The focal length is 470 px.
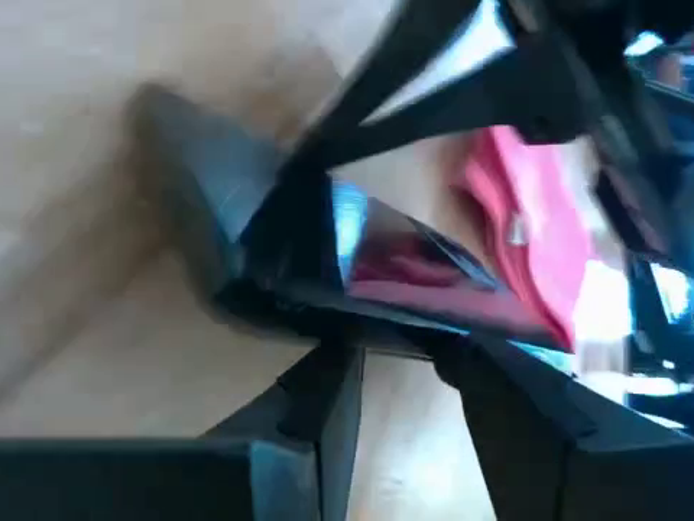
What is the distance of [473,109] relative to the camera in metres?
0.129

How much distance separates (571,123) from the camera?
0.416ft

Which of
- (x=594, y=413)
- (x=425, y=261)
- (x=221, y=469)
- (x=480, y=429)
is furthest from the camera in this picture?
(x=425, y=261)

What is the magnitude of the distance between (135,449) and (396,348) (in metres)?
0.069

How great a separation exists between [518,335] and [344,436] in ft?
0.188

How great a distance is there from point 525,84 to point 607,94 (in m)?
0.022

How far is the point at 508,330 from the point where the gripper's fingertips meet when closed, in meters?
0.024

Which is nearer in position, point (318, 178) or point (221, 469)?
point (221, 469)

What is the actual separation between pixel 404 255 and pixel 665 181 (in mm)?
81

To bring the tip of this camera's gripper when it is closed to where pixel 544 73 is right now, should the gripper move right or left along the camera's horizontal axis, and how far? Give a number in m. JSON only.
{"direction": "right", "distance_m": 0.038}

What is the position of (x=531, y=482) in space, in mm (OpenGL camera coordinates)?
(27, -32, -66)

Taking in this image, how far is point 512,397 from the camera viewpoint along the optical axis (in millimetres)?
72

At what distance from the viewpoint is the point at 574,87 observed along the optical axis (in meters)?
0.123

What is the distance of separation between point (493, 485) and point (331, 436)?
0.036m

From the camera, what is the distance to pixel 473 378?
0.089 m

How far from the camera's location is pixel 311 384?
0.237 feet

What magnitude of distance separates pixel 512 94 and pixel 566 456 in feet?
0.330

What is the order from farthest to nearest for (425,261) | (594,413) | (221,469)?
(425,261)
(594,413)
(221,469)

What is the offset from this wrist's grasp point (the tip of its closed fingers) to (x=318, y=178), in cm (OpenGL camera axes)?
(-2.4, 4.3, -2.6)

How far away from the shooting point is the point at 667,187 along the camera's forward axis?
13.0 centimetres

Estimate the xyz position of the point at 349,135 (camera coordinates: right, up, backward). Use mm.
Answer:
(1, 35, -131)

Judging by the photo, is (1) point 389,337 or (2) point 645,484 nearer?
(2) point 645,484

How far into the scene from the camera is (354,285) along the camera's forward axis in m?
0.101

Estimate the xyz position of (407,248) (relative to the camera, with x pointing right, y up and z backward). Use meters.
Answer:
(0.016, 0.003, -0.123)

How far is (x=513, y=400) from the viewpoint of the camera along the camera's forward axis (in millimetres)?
71
